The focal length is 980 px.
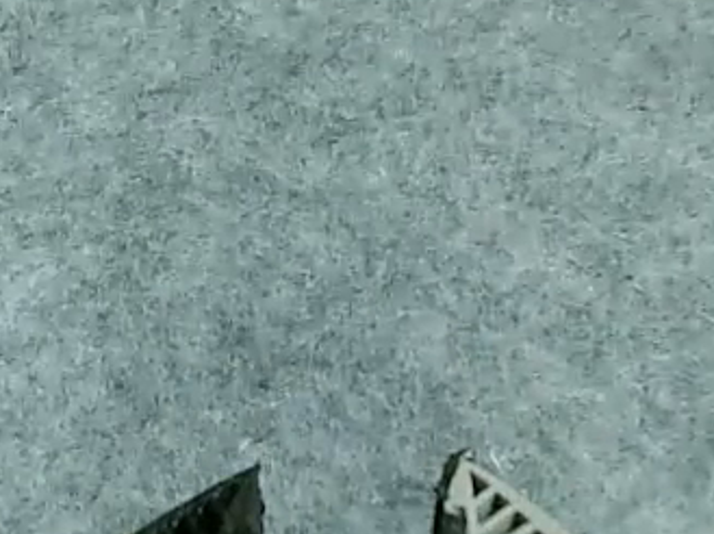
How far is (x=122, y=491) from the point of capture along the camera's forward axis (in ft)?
0.514

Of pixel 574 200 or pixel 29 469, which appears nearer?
pixel 29 469

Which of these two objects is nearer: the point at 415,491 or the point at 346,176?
the point at 415,491

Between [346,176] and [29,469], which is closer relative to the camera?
[29,469]

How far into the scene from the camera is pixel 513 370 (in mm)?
167

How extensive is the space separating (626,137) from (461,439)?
0.221 feet

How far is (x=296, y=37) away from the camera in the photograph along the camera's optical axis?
202 mm

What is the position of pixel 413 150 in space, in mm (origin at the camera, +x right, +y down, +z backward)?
(10, -22, -188)

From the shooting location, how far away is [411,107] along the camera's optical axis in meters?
0.193

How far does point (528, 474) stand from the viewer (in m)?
0.158

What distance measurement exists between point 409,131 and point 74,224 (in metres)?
0.066

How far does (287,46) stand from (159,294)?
0.195 feet

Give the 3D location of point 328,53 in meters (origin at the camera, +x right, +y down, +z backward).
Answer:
(-0.006, -0.042, -0.200)

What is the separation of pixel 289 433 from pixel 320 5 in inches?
3.63

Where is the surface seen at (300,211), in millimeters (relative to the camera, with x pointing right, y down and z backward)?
(-10, -10, -183)

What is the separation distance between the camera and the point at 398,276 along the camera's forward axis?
0.577 ft

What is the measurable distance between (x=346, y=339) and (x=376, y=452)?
0.021 metres

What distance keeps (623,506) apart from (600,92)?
81mm

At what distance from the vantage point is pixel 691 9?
0.203 metres

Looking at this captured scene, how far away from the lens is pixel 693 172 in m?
0.185

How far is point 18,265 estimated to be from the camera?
17.8 cm
